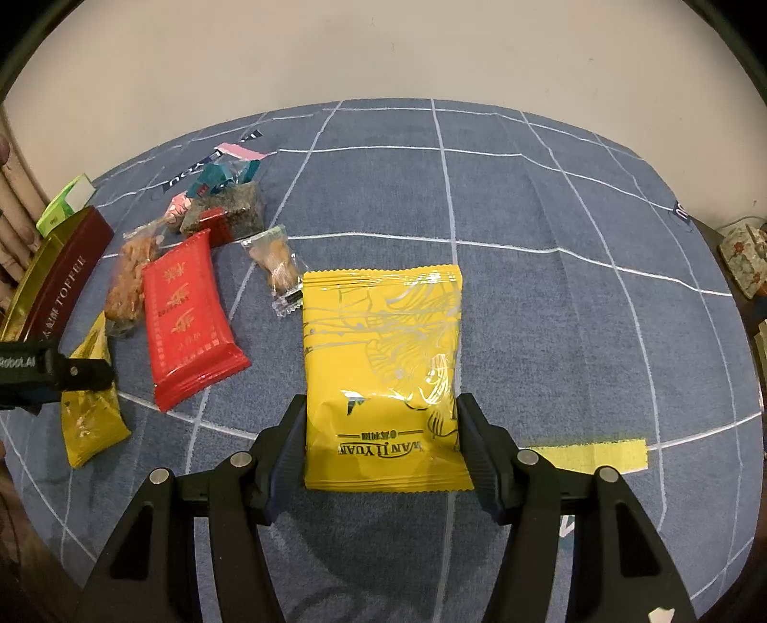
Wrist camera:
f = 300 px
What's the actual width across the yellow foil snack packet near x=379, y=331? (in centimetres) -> 5.6 cm.
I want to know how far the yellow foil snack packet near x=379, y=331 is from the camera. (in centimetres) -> 11.9 cm.
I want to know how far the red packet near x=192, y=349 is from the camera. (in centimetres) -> 13.2 cm.
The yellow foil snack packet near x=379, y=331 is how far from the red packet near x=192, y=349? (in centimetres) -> 9.9 cm.
